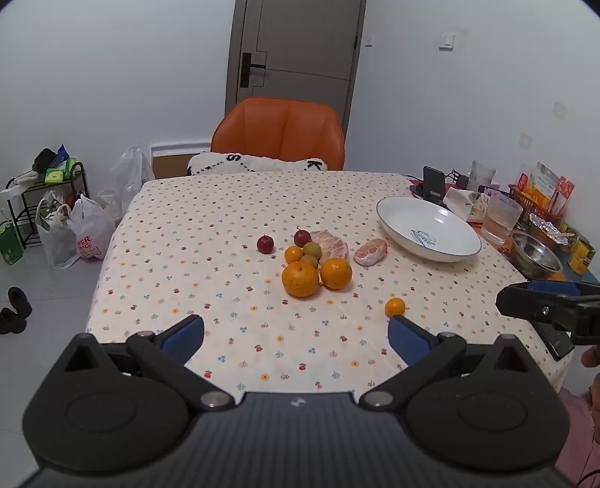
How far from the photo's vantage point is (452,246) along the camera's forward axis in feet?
1.49

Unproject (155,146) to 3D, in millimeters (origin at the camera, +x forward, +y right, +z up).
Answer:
(1540, -914, 668)

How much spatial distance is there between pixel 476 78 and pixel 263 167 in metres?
0.99

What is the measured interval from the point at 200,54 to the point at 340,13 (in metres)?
0.97

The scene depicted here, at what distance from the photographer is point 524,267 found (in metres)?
0.41

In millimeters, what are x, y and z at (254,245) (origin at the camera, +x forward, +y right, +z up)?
(400, -62, 8)

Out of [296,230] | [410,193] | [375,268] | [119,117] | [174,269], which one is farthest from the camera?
[119,117]

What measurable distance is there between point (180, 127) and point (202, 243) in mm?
1506

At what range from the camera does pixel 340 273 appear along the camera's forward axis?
1.067ft

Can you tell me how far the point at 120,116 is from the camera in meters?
1.33

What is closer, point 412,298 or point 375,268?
point 412,298

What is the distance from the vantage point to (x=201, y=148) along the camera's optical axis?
5.383 feet

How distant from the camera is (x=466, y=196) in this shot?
1.796ft

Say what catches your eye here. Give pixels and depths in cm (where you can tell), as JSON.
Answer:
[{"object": "empty white plate", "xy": [465, 247], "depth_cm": 43.8}, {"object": "rack", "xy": [77, 167], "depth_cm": 132.1}, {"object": "orange chair", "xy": [277, 130], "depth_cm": 94.7}, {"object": "steel bowl", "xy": [536, 256]}]

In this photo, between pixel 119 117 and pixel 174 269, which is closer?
pixel 174 269

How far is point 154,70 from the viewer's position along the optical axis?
125.4cm

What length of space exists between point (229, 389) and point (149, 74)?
1.78 metres

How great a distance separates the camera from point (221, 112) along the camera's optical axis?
158.0cm
